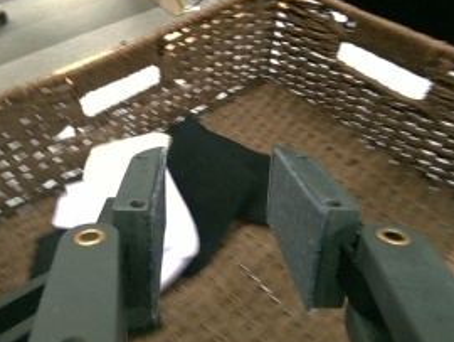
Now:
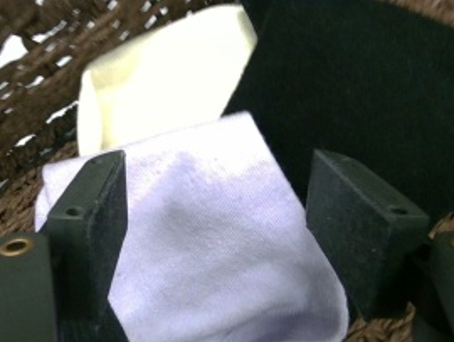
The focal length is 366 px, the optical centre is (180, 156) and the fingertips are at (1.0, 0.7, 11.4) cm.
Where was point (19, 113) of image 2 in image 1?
[57, 162]
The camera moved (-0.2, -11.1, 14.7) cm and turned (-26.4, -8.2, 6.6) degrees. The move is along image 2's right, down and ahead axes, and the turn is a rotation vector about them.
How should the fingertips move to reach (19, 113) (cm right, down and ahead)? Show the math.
Same point in image 1: (57, 162)
Lens distortion: small
Without the rotation = (57, 162) rotated by (26.4, 8.2, -6.6) degrees = (96, -2)
Disparity in y = -2 − 113 = -115 px
Pixels from centre = -2 − 156 = -158 px
Depth = (focal length × move down − pixels from centre × move ahead) / disparity = (366 × (-11.1) − (-158) × 14.7) / (-115) = (-4062.6 − (-2322.6)) / (-115) = -1740 / (-115) = 15.1 cm
Right of the camera = (x − centre x) × depth / focal length = (19 − 180) × 15.1 / 366 = -6.6 cm
Down from the camera = (y − centre y) × depth / focal length = (113 − 156) × 15.1 / 366 = -1.8 cm
From the fingertips = (right, down, depth) − fingertips = (-6.6, -1.8, 15.1) − (1.0, 0.7, 11.4) = (-7.6, -2.5, 3.7) cm
Is that point where the fingertips would close? no
